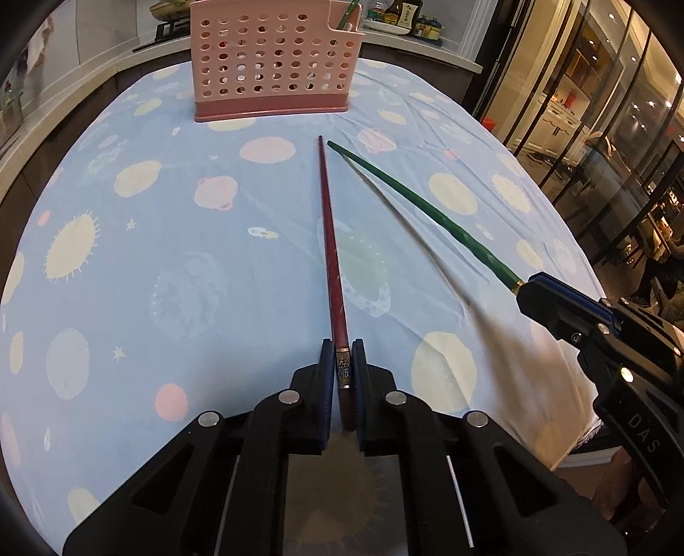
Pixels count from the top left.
> Are the camera and the point at x=447, y=374 separated by more than 6 cm?
yep
> When you look at this photo, can you tell me which of the two, the point at x=244, y=86 or the point at x=277, y=194, is positioned farther away from the camera that took it? Tell me briefly.
That's the point at x=244, y=86.
> From where the camera stands, is the point at x=348, y=411 or the point at x=272, y=64 closer? Tell me briefly.
The point at x=348, y=411, I think.
> distance camera the point at x=486, y=172
Tell me briefly.
Close to 26.5 cm.
> how far the point at x=293, y=176 from the point at x=447, y=374
Tell me briefly.
Approximately 17.5 cm.
> Distance of the point at x=293, y=176 from camera < 13 cm?
nope
